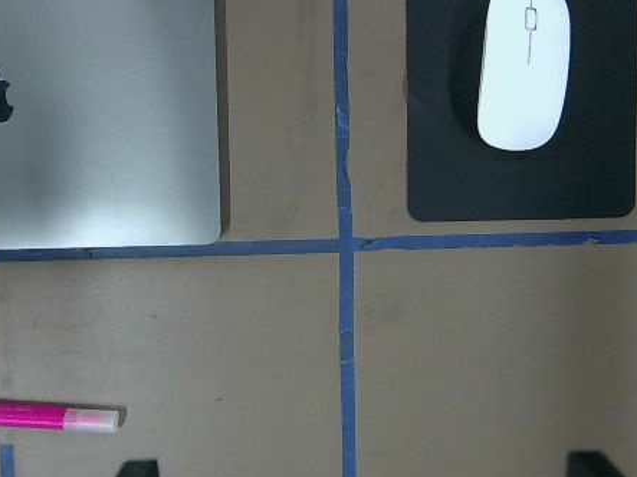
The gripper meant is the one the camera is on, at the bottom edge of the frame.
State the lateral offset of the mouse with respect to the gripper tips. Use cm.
From here, 13.2 cm to the right.
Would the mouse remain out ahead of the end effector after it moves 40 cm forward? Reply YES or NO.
NO
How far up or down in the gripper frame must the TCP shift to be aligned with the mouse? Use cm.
It's 13.4 cm up.
